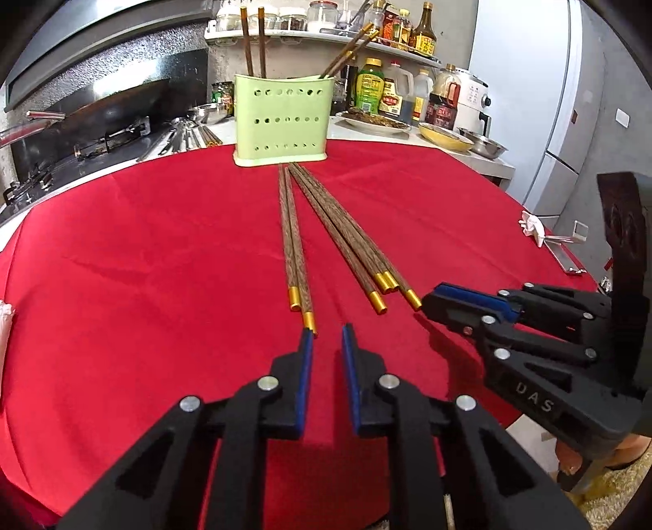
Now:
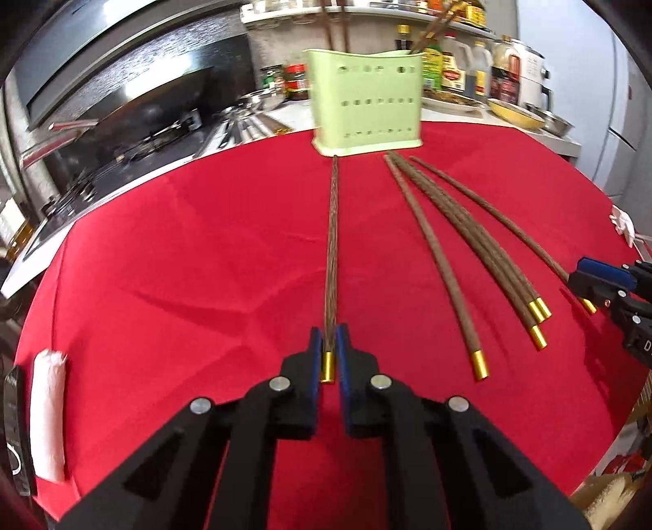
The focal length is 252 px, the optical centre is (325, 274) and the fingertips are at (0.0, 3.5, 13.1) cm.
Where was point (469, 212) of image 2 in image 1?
[341, 207]
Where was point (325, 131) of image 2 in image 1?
[239, 144]
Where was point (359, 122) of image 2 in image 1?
[268, 137]
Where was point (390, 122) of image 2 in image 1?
[297, 138]
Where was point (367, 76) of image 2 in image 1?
[279, 98]
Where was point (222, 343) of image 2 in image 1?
[129, 293]
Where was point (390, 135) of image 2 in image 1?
[295, 149]
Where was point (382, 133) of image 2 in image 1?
[288, 148]
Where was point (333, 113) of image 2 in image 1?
[246, 129]
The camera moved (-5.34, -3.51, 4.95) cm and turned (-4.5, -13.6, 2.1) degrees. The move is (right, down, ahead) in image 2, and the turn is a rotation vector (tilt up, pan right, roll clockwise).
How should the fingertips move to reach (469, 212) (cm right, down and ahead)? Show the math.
Match in image 1: (341, 207)
Lens distortion: too large to triangulate
Depth by eye ~ 19.4 cm
Right of the camera ~ 12.9 cm
Down from the camera ~ -5.6 cm
Offset = (right, down, depth) - fingertips = (12.9, -5.6, 19.4) - (0.0, 3.5, 13.1) = (12.9, -9.1, 6.3) cm
Between the fingers? no
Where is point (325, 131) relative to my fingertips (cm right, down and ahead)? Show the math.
Match in image 1: (239, 144)
Lens distortion: too large to triangulate
Depth by eye ~ 26.5 cm
Right of the camera ~ 0.0 cm
Down from the camera ~ -17.1 cm
Offset = (right, down, depth) - fingertips = (0.0, -17.1, 26.5) - (0.0, 3.5, 13.1) = (0.0, -20.6, 13.4) cm
Between the fingers? no
